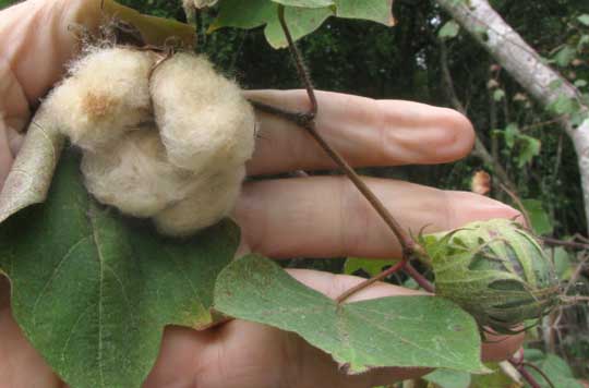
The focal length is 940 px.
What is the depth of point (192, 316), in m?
0.239
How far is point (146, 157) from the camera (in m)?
0.232
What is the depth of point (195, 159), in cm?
22.1
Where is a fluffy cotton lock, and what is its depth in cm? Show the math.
Location: (158, 138)
Edge pixels: (71, 73), (237, 193)
Apparent size = √((237 - 71)² + (193 - 73)²) = 205 px
True size ≈ 4.9 cm
Depth = focal length × true size / apparent size = 940 × 4.9 / 205 = 22.5 cm
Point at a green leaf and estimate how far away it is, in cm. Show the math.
Location: (352, 320)
Edge pixels: (215, 286), (479, 351)
Apparent size = √((479 - 215)² + (351 - 286)²) = 272 px
True size ≈ 6.3 cm
Depth = focal length × true size / apparent size = 940 × 6.3 / 272 = 21.8 cm
